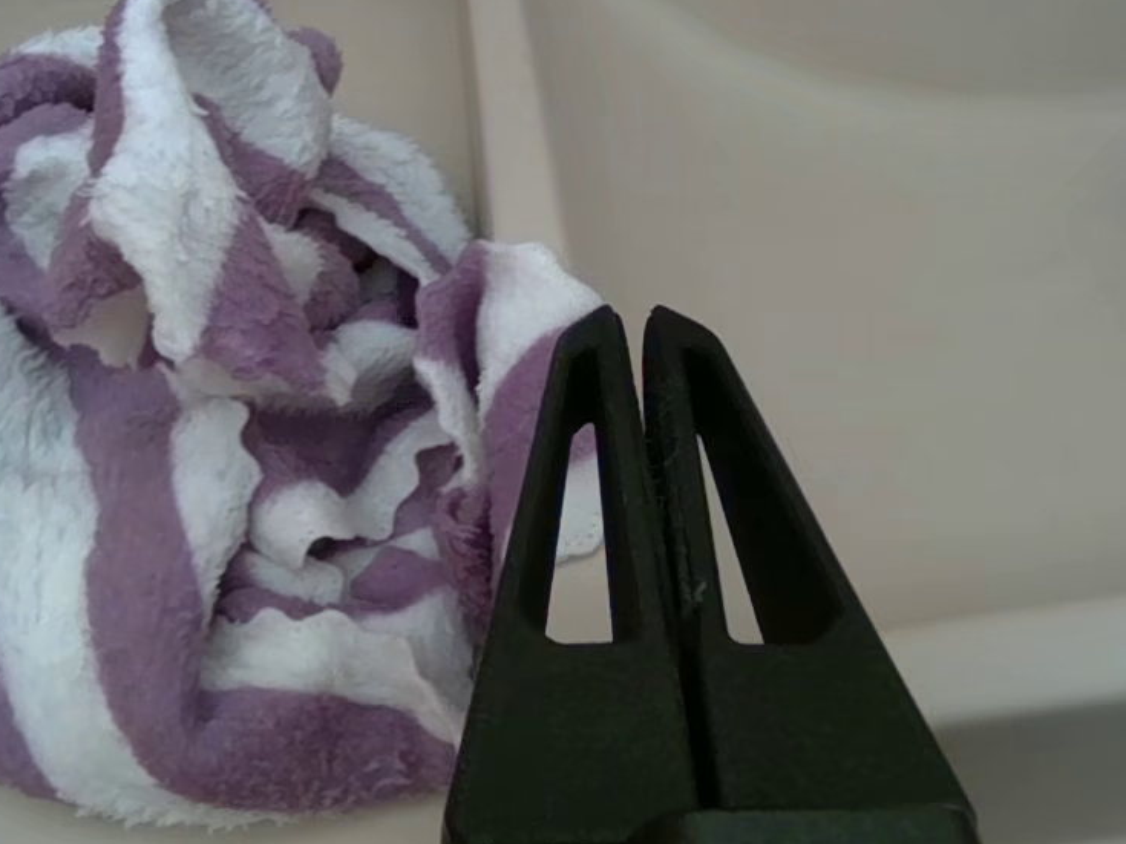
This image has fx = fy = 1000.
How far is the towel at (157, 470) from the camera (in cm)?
18.1
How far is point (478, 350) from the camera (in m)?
0.180
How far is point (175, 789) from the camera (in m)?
0.164
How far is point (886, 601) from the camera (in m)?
0.255
